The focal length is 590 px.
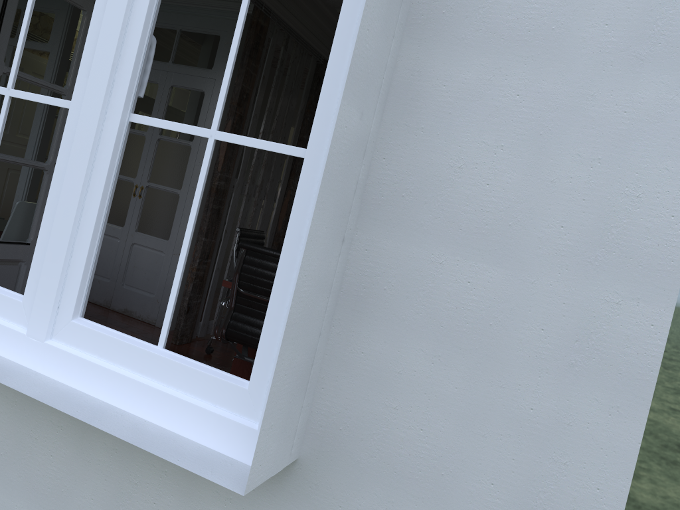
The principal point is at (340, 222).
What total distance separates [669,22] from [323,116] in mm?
754

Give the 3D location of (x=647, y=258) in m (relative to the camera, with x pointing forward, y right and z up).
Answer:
(1.20, 0.63, -0.07)

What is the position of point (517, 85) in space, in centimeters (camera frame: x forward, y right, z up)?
(132, 40, 31)

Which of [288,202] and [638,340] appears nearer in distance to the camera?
[638,340]

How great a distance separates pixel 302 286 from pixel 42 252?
2.77 ft

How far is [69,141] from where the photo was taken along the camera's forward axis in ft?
5.30

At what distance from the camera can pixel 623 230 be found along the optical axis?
1.22 metres

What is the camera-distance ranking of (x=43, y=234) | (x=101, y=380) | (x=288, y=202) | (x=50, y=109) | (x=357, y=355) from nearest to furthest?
(x=357, y=355), (x=101, y=380), (x=43, y=234), (x=50, y=109), (x=288, y=202)

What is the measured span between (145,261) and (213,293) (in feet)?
2.28

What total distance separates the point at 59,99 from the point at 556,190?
136cm

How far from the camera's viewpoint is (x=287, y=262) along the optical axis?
1.35m

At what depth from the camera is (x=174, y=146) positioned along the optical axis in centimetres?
515

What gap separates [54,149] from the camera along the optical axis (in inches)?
130

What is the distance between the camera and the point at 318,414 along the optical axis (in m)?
1.42

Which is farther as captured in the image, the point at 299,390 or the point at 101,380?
the point at 101,380

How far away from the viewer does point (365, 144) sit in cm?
136

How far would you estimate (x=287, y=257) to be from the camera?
135 centimetres

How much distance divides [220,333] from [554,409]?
8.09 ft

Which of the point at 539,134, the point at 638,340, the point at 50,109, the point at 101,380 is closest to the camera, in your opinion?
the point at 638,340

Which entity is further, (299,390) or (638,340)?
(299,390)

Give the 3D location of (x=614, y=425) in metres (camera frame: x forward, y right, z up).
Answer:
(1.20, 0.56, -0.41)

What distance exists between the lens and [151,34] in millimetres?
1581

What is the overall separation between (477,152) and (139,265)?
4400mm
